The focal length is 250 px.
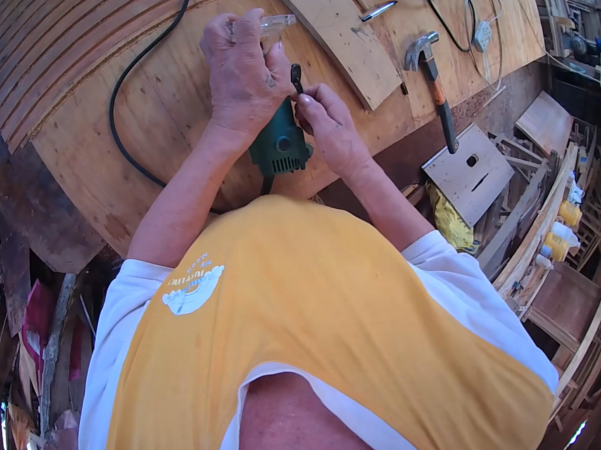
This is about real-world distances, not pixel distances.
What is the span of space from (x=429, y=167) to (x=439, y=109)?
4.247 ft

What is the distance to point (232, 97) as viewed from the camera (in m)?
0.239

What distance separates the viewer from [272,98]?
0.249 metres

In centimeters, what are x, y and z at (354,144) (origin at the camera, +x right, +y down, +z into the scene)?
(6.7, -10.1, 30.3)

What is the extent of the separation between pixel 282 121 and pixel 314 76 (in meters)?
0.130

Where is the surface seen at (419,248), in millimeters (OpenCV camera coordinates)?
(162, 32, 319)

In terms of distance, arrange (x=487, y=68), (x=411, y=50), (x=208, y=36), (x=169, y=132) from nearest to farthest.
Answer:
(x=208, y=36)
(x=169, y=132)
(x=411, y=50)
(x=487, y=68)

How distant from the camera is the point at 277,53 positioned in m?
0.242

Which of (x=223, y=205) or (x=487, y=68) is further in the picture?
(x=487, y=68)

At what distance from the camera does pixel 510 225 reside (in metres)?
1.248

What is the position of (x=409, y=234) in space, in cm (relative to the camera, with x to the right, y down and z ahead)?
(14.6, 1.3, 31.9)

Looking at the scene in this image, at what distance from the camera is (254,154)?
34.7 cm

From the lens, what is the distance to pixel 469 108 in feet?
5.443

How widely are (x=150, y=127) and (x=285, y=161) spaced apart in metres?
0.204

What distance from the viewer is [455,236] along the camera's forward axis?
1.479 m

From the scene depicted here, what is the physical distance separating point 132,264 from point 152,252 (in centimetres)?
3.3

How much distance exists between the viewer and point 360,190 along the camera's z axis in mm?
329

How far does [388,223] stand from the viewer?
1.080ft

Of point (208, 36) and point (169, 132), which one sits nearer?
point (208, 36)

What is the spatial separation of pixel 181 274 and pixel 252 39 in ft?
0.825

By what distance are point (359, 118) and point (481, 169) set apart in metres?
1.810

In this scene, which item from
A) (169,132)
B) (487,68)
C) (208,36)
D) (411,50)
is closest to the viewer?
(208,36)

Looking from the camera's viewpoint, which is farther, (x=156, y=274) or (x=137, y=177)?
(x=137, y=177)
